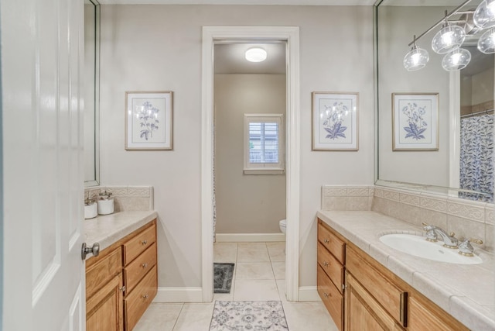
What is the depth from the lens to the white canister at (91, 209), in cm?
173.8
